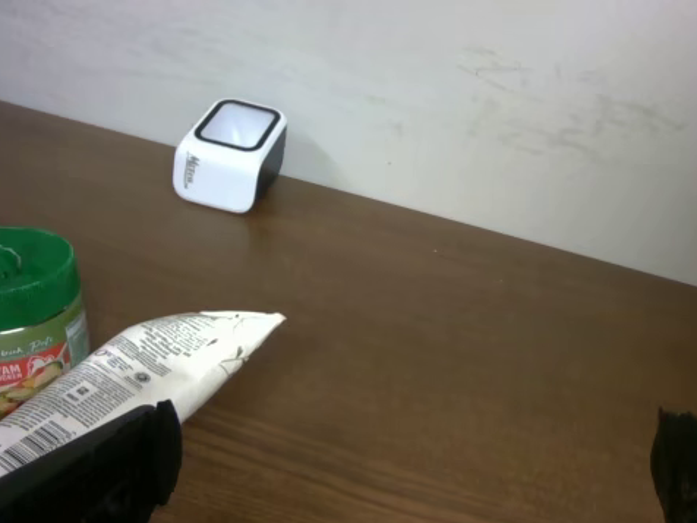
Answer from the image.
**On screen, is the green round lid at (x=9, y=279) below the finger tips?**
no

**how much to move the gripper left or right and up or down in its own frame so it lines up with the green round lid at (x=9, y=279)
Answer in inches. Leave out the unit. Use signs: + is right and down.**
(-7.7, 1.3)

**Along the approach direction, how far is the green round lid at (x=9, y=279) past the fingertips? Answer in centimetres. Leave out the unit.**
13.5

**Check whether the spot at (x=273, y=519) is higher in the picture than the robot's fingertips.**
no

